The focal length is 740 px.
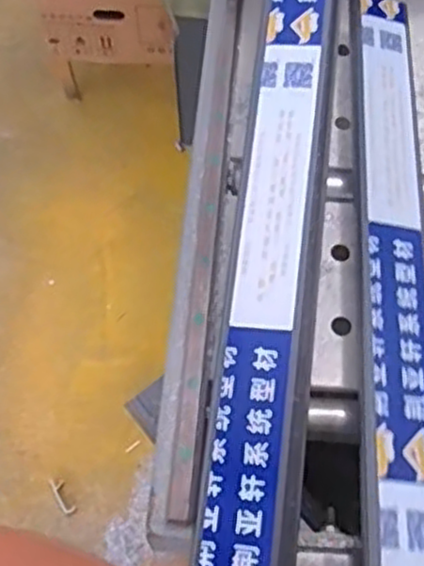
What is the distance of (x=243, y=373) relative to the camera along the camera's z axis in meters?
0.625

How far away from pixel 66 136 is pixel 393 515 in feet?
4.721

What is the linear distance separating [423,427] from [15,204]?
1.318 m

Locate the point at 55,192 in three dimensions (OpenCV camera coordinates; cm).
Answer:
(-36.2, -21.2, 173.8)

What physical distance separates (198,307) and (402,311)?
18.7cm

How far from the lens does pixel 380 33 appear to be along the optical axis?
0.810 metres

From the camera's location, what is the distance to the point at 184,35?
1.261m

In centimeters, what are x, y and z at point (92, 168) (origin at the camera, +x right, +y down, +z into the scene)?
(-28.2, -27.3, 176.0)

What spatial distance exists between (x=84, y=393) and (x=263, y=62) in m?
0.936

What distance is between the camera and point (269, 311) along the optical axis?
63.4 centimetres

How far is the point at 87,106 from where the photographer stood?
72.11 inches

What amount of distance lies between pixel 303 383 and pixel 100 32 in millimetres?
1224

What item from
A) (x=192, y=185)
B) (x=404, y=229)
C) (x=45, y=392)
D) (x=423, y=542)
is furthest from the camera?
(x=45, y=392)

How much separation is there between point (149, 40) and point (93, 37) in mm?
122

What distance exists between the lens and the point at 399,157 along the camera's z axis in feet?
2.400

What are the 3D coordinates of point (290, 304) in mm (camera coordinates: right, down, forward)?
(67, 18, 631)

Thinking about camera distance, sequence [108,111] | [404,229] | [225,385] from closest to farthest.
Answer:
[225,385] < [404,229] < [108,111]

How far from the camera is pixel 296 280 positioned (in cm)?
63.9

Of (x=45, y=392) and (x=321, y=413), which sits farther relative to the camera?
(x=45, y=392)

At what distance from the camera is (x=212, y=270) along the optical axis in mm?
718

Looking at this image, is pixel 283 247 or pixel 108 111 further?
pixel 108 111

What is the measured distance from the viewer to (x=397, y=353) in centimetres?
63.1
